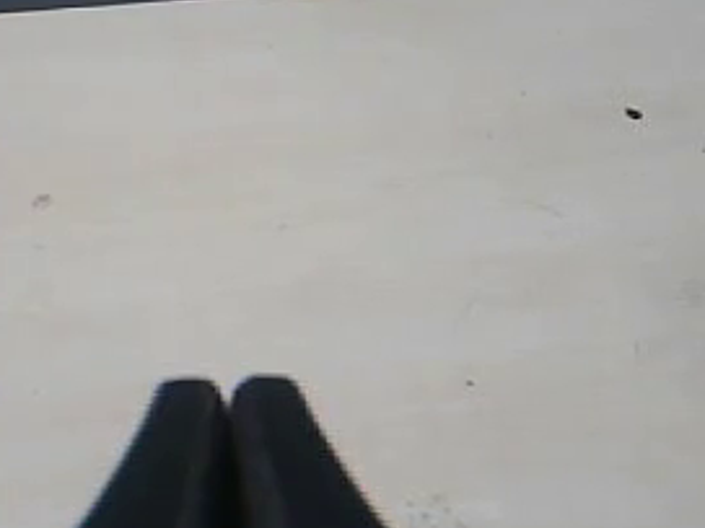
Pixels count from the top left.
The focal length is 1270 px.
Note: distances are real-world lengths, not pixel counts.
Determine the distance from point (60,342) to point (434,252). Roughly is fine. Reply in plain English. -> About 15 centimetres apart.
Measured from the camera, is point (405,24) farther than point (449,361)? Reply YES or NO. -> YES.
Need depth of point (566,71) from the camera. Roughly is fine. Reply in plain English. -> Estimated at 62 centimetres.
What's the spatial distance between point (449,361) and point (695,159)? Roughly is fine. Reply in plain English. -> Close to 18 centimetres.
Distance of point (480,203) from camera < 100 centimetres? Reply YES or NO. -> YES.
